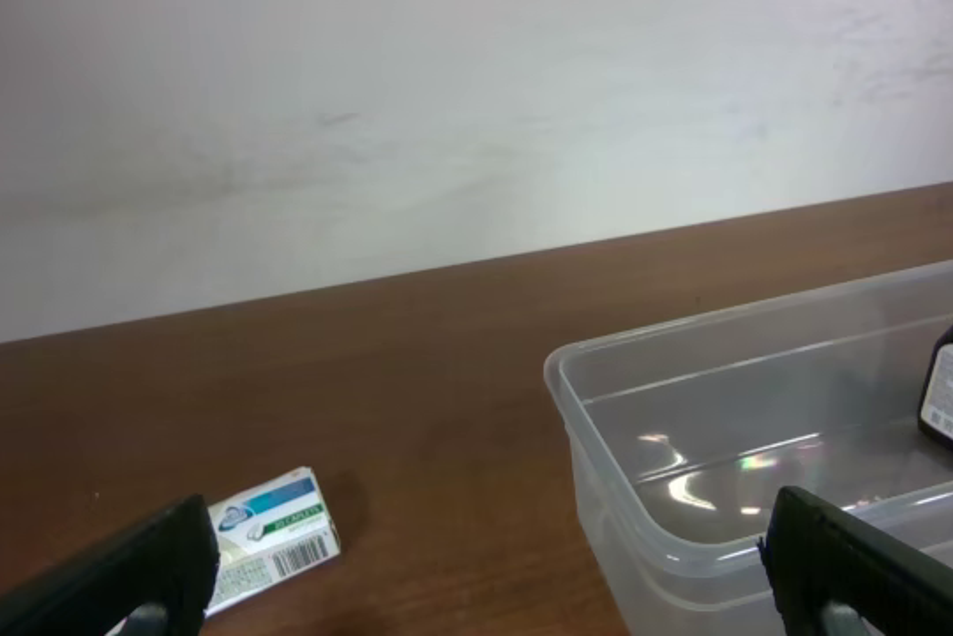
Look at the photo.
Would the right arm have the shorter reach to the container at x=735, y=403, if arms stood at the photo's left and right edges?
Yes.
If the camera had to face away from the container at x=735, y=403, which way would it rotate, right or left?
Left.
